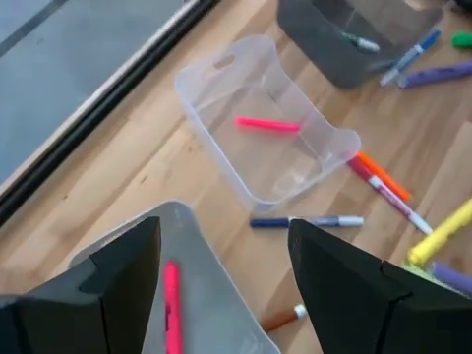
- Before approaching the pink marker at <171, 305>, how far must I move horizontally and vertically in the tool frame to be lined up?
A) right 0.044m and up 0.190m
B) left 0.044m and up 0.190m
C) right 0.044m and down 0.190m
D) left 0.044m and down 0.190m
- D)
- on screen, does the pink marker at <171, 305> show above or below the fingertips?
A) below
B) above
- A)
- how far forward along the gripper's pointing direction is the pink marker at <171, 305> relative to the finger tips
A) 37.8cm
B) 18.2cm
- B)
